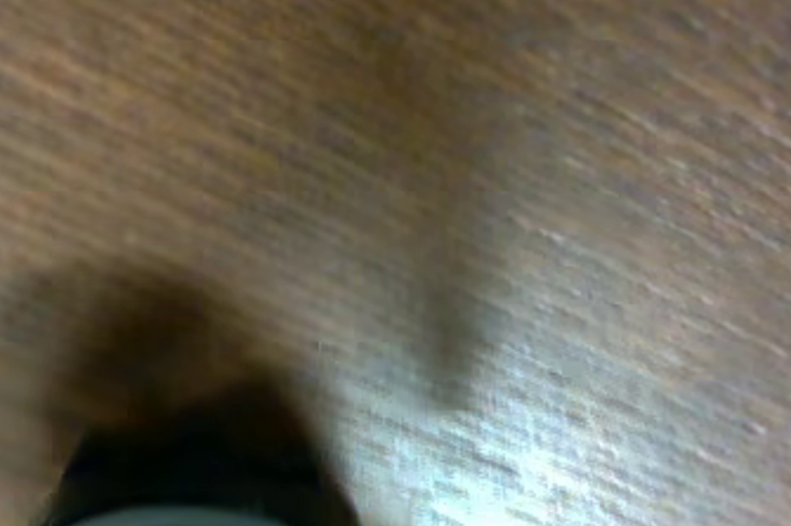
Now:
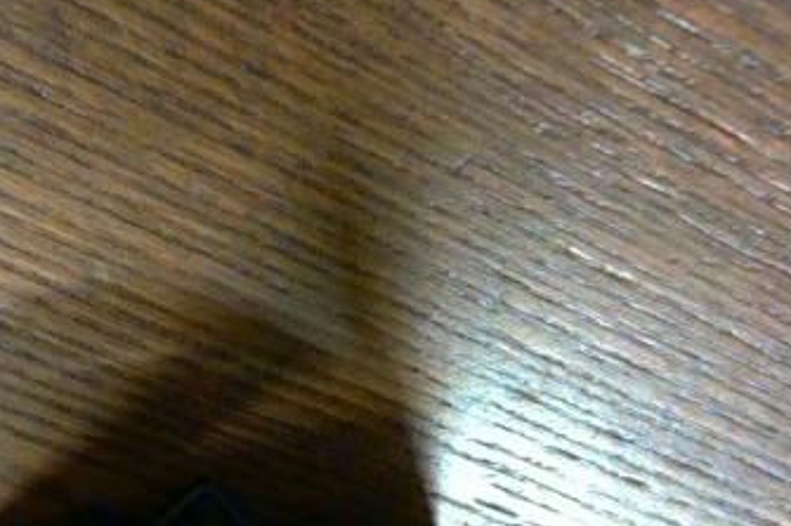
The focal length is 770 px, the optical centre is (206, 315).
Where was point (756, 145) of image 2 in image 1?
[661, 133]
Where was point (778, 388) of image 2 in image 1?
[693, 339]
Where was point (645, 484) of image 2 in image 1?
[586, 424]
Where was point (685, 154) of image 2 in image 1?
[604, 141]
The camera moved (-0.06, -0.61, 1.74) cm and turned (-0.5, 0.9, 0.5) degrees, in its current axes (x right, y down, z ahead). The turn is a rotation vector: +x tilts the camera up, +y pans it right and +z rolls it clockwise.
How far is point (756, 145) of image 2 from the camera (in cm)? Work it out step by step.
Same point in image 1: (661, 133)
Lens distortion: too large to triangulate
Depth by eye: about 7.0 cm
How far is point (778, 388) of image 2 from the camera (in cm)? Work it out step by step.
Same point in image 1: (693, 339)
Lens distortion: too large to triangulate
Depth by eye: about 8.3 cm
